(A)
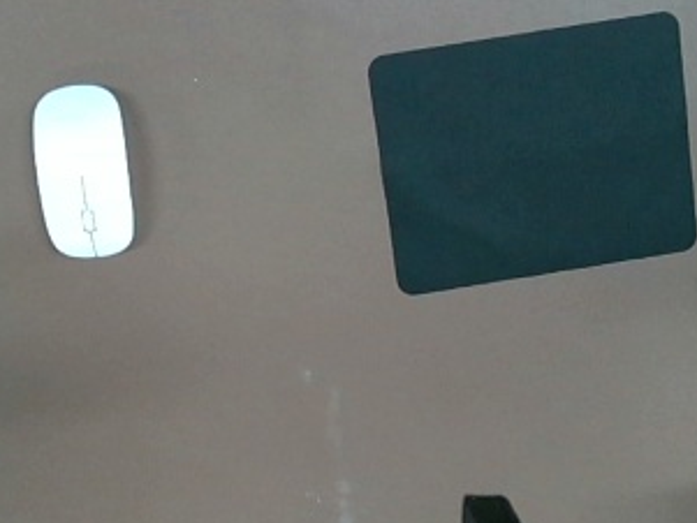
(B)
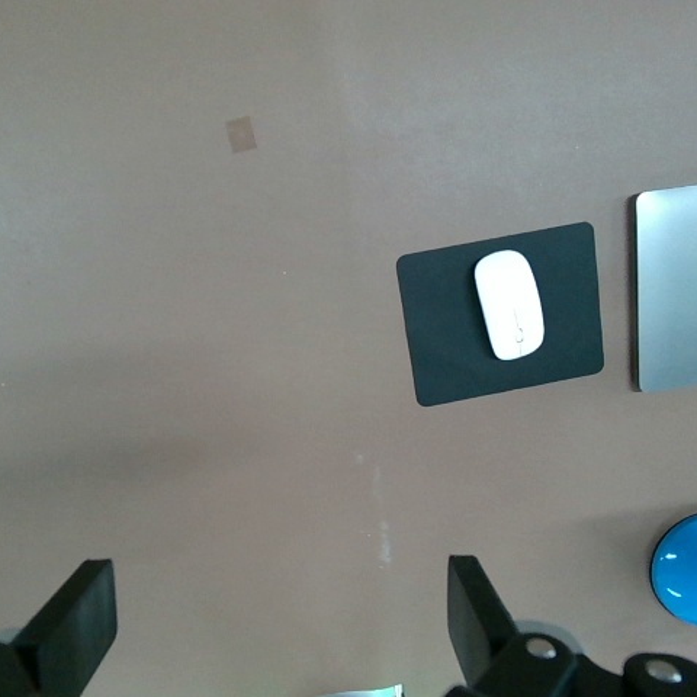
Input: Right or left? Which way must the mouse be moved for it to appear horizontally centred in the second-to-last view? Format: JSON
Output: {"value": "right"}
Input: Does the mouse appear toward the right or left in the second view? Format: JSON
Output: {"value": "right"}
